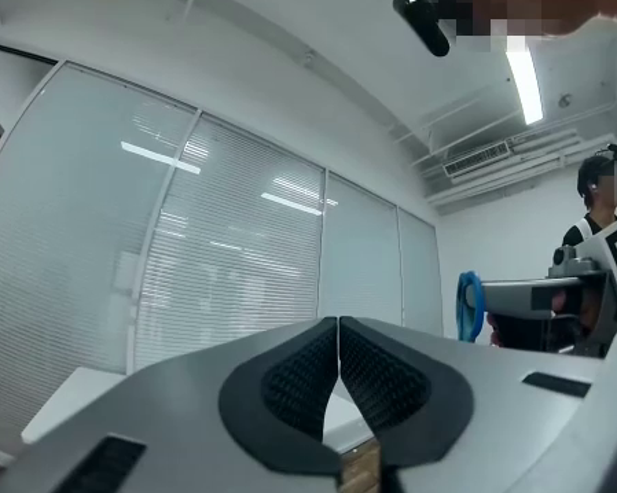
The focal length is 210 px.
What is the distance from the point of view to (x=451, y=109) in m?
1.908

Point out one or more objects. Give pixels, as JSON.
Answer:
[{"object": "scissors", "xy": [470, 304]}]

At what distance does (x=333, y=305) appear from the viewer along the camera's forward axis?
5.082 feet

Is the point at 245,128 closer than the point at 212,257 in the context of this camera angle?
No

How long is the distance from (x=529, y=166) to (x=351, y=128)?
7.941 feet

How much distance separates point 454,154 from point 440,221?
3.837 feet

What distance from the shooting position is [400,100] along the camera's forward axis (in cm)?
192.4

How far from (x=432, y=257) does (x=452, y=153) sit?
5.719ft

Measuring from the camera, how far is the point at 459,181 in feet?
8.070

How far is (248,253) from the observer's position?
1.258 meters

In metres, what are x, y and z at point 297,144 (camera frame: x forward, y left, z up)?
(1.562, 0.105, 0.819)

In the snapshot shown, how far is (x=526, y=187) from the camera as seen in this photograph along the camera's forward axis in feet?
6.839

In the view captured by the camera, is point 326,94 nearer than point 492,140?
Yes

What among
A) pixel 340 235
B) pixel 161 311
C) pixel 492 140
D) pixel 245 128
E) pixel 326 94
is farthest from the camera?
pixel 492 140

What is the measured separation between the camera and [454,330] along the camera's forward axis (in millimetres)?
2549

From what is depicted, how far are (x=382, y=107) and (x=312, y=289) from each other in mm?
2435

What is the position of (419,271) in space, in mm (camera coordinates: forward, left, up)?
(2456, -1428, -350)

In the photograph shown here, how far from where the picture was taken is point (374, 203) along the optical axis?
6.834 ft
